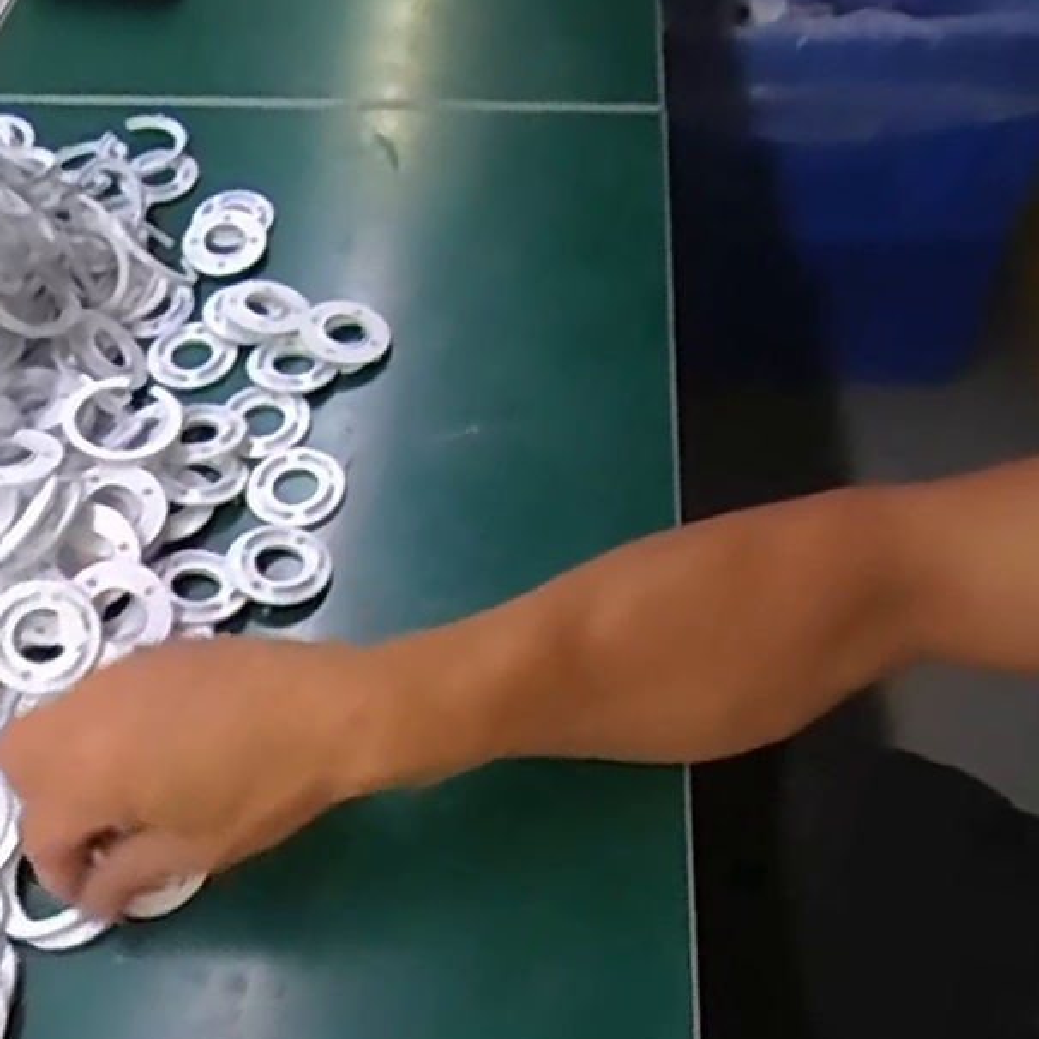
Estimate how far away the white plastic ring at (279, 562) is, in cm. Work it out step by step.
Endpoints: (227, 567), (332, 567)
Actual size ≈ 4.6 cm
Size in pixels = 332 - 227 = 105 px
Focal length ≈ 1110 px
Distance = focal length · actual size / size in pixels = 1110 · 4.6 / 105 = 48.6 cm
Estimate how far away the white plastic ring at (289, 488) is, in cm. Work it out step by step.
Endpoints: (245, 489), (345, 489)
Actual size ≈ 4.6 cm
Size in pixels = 345 - 245 = 100 px
Distance = focal length · actual size / size in pixels = 1110 · 4.6 / 100 = 51.1 cm
